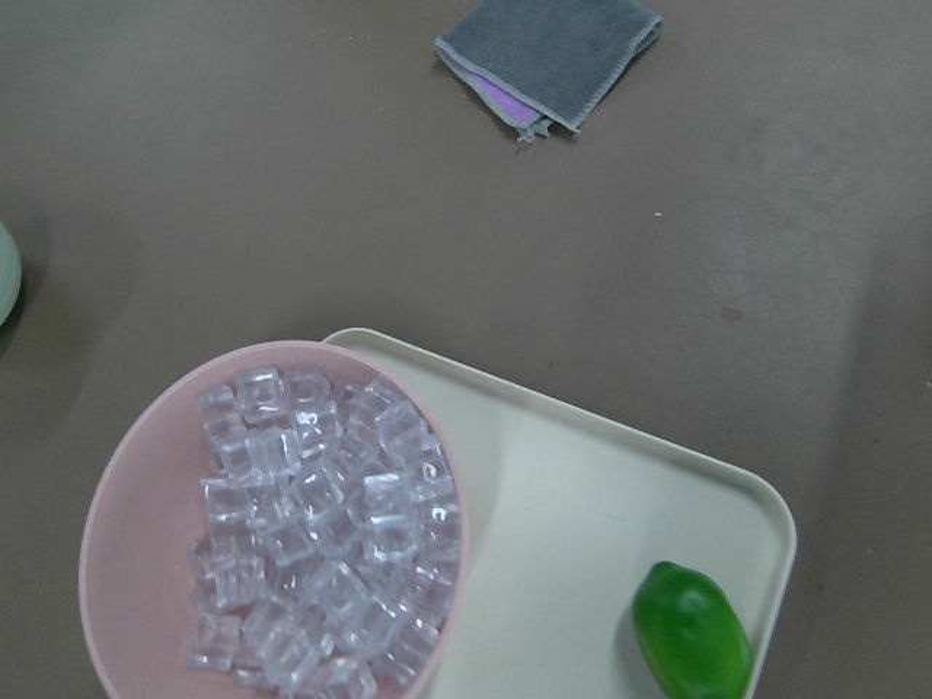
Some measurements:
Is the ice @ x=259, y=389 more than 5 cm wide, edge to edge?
nope

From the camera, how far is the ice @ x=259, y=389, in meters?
0.367 m

